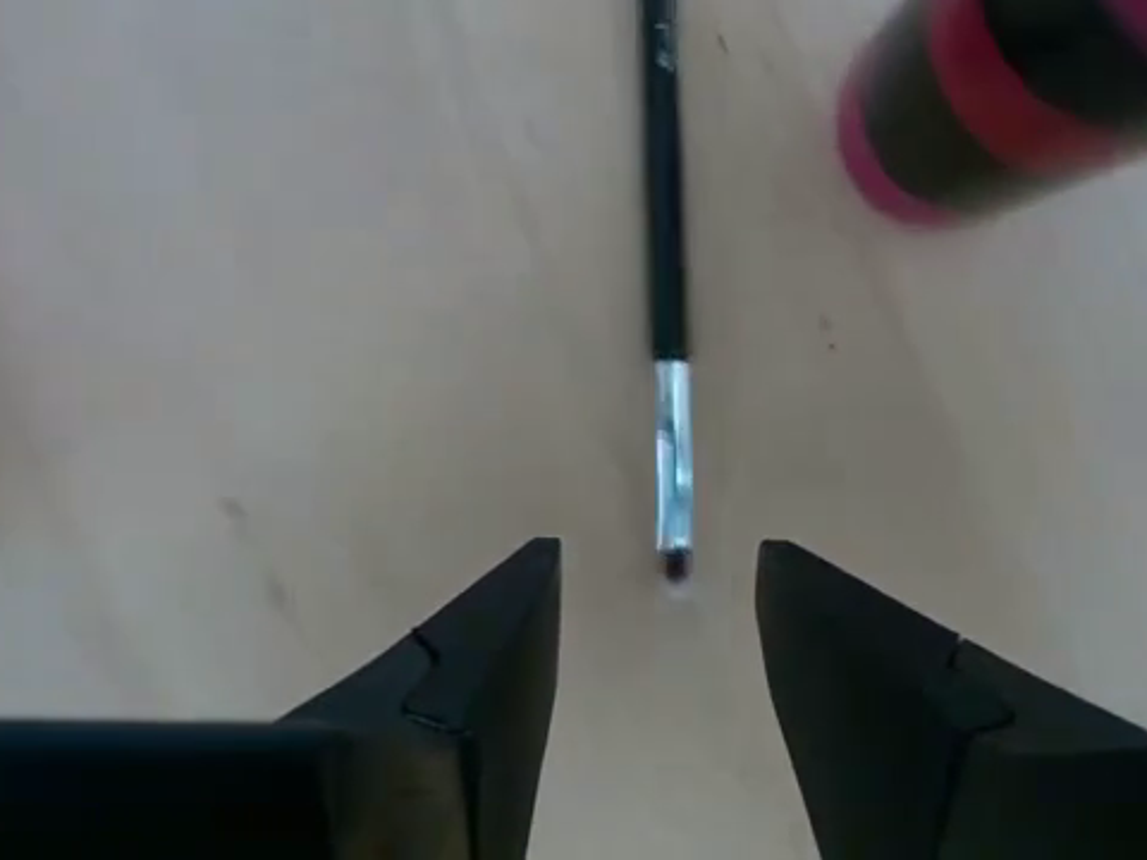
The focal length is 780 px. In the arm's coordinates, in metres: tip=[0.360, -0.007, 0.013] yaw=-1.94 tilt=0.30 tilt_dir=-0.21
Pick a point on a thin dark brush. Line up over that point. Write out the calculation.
Thin dark brush: pixel (660, 263)
Spot straight below the gripper: (652, 545)
Error right in the image ≈ 0.001 m
Error up in the image ≈ 0.047 m
Image right, in the arm's axes = (cos(yaw), sin(yaw)) = (cos(-1.94), sin(-1.94)) = (-0.361, -0.933)
Image up, in the arm's axes = (-sin(yaw), cos(yaw)) = (0.933, -0.361)
Move = error right × image right + error up × image up = 0.001 × (-0.361, -0.933) + 0.047 × (0.933, -0.361) = (0.043, -0.018) m
Target = tip + move = (0.360, -0.007) + (0.043, -0.018) = (0.403, -0.025) m
Distance to move = √(0.043² + (-0.018)²) = 0.047 m
Already lined up (within 0.02 m)? 0.047 ≥ 0.02, so no
